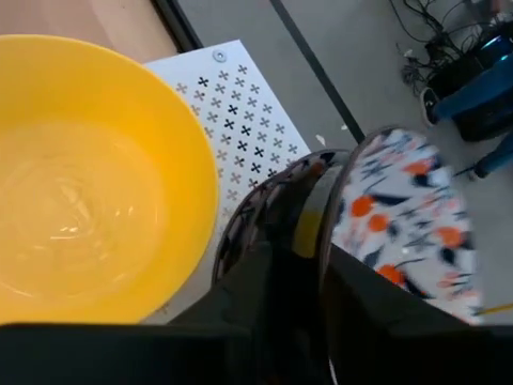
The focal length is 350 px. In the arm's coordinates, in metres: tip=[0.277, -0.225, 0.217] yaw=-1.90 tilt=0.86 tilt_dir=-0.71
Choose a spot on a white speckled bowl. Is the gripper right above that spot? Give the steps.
White speckled bowl: pixel (405, 213)
Spot straight below the gripper: (290, 254)
Offset right in the picture ≈ 0.072 m
Offset up in the picture ≈ 0.032 m
Picture right, in the arm's axes = (cos(yaw), sin(yaw)) = (cos(-1.90), sin(-1.90)) = (-0.323, -0.946)
Picture up, in the arm's axes = (-sin(yaw), cos(yaw)) = (0.946, -0.323)
Move = offset right × picture right + offset up × picture up = 0.072 × (-0.323, -0.946) + 0.032 × (0.946, -0.323) = (0.007, -0.078) m
Goal = tip + move = (0.277, -0.225) + (0.007, -0.078) = (0.284, -0.303) m
Length of the move = √(0.007² + (-0.078)²) = 0.078 m
Lined up (within 0.02 m)? 0.078 ≥ 0.02, so no
